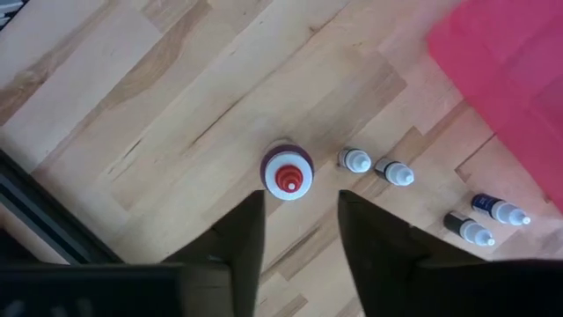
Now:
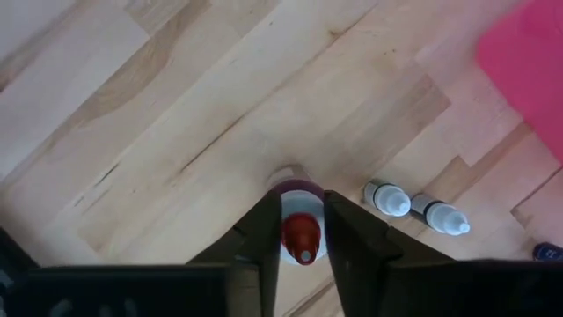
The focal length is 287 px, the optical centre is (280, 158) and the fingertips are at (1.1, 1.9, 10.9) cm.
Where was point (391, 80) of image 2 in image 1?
[358, 67]
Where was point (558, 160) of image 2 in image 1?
[491, 129]
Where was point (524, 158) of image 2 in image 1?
[465, 128]
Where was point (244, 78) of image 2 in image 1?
[241, 67]
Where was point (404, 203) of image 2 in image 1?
[365, 161]
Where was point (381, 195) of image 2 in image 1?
[350, 157]
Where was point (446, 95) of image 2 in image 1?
[403, 78]
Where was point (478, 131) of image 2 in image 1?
[429, 107]
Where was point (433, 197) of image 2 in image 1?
[392, 159]
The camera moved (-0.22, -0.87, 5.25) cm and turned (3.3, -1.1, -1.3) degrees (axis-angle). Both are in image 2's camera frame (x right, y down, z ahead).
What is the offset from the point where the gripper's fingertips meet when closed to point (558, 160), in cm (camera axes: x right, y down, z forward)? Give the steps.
Match in image 1: (491, 129)
Lens distortion: small
With the camera's turn undone = (491, 129) rotated by (-3.3, 1.1, 1.3) degrees = (499, 150)
Disparity in x = 499 − 558 = -59 px
Pixels from centre = 499 − 280 = 219 px
Depth = (focal length × move right − pixels from centre × move ahead) ÷ disparity = (287 × (-0.22) − 219 × 5.25) ÷ (-59) = (-63.14 − 1149.75) ÷ (-59) = -1212.89 ÷ (-59) = 20.6 cm
Right of the camera ≈ 20.2 cm
Down from the camera ≈ 0.2 cm
Offset = (right, down, depth) − fingertips = (20.2, 0.2, 20.6) − (1.1, 1.9, 10.9) = (19.1, -1.7, 9.7) cm
Between the fingers? no
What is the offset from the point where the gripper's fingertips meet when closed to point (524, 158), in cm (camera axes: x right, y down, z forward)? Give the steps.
Match in image 1: (465, 128)
Lens distortion: small
With the camera's turn undone = (465, 128) rotated by (-3.3, 1.1, 1.3) degrees = (473, 149)
Disparity in x = 473 − 524 = -51 px
Pixels from centre = 473 − 280 = 193 px
Depth = (focal length × move right − pixels from centre × move ahead) ÷ disparity = (287 × (-0.22) − 193 × 5.25) ÷ (-51) = (-63.14 − 1013.25) ÷ (-51) = -1076.39 ÷ (-51) = 21.1 cm
Right of the camera ≈ 18.2 cm
Down from the camera ≈ 0.1 cm
Offset = (right, down, depth) − fingertips = (18.2, 0.1, 21.1) − (1.1, 1.9, 10.9) = (17.1, -1.8, 10.2) cm
Between the fingers? no
